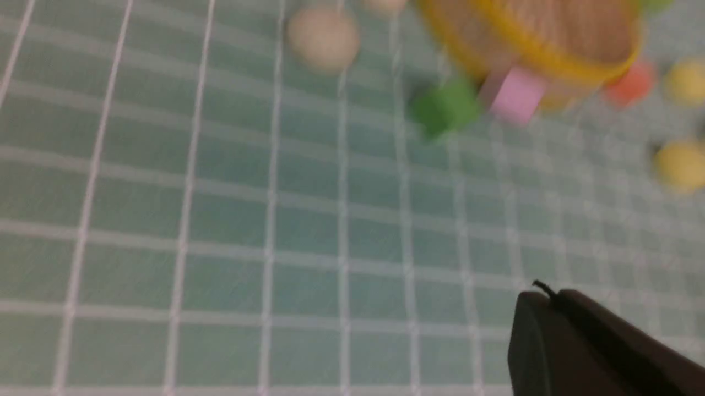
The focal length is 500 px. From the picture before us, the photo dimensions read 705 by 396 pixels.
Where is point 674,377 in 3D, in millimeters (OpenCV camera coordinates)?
(52, 28, 81)

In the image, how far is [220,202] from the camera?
282mm

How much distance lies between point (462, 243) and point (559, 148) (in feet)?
0.484

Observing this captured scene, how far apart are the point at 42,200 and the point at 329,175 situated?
15.7 cm

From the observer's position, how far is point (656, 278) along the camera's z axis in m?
0.425

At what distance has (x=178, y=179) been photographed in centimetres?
27.6

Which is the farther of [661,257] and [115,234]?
[661,257]

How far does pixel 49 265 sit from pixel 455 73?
31.8cm

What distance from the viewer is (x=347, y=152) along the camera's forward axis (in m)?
0.333

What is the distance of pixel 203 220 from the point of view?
0.275 metres

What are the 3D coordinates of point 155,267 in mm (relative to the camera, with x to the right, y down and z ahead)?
(-103, 32, 257)

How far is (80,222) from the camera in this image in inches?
9.76

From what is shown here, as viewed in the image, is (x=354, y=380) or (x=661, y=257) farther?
(x=661, y=257)

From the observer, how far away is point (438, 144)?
373 mm

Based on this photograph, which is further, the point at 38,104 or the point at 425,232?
the point at 425,232

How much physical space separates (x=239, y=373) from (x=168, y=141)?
0.134 meters

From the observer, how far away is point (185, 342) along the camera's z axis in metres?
0.254
